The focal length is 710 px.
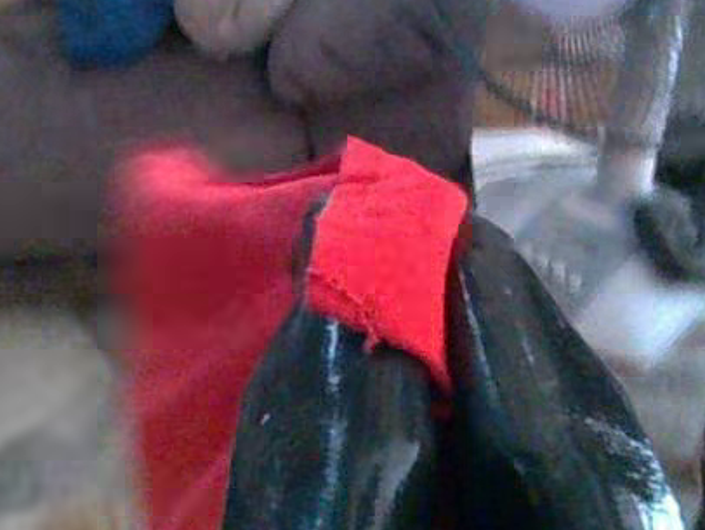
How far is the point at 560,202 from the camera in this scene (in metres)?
0.73

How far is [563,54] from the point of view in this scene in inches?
19.23

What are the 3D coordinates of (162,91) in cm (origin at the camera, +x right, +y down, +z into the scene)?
(-24.3, -22.1, 86.7)

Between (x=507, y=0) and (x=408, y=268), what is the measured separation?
1.360 ft

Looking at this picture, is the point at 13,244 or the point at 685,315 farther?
the point at 13,244

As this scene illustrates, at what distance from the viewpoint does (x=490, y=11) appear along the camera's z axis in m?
0.51

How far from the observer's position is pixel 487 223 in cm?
7.7

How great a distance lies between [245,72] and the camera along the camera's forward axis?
880 mm

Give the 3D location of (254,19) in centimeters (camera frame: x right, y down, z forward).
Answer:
(-12.1, -30.1, 83.5)

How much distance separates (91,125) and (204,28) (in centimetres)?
18.9

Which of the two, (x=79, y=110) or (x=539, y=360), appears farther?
(x=79, y=110)

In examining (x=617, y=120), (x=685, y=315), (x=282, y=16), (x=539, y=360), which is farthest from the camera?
(x=282, y=16)

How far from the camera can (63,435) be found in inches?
38.97

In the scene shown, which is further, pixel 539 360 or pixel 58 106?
pixel 58 106

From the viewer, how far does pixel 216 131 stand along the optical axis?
84.9cm

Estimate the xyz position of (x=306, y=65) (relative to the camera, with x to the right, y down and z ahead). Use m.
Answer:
(-0.053, -0.227, 0.780)

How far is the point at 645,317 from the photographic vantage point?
0.64 meters

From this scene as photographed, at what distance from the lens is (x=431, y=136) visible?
858 millimetres

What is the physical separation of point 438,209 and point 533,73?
48.3cm

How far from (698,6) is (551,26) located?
8.5 cm

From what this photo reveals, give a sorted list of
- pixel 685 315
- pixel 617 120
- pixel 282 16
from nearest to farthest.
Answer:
pixel 617 120
pixel 685 315
pixel 282 16

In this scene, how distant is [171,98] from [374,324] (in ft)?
2.83

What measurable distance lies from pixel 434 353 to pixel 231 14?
33.74 inches
